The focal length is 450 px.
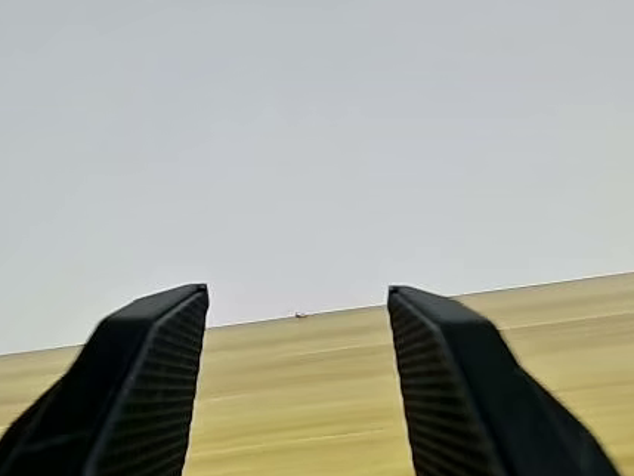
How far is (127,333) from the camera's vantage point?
6.8cm

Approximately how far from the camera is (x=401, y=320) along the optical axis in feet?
0.302

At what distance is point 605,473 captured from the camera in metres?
0.053

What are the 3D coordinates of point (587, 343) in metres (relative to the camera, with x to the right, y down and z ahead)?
(0.320, 0.126, 0.556)

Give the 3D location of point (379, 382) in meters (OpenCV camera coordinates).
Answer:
(0.069, 0.162, 0.503)

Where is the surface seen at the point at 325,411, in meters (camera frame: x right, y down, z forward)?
(0.008, 0.173, 0.441)

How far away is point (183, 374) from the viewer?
83 mm

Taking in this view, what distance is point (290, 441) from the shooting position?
390 mm

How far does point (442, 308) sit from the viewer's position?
8.1 cm

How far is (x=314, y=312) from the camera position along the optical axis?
2.765 ft

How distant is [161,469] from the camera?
72 mm

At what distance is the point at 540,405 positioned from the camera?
0.062m

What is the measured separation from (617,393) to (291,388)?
1.029ft
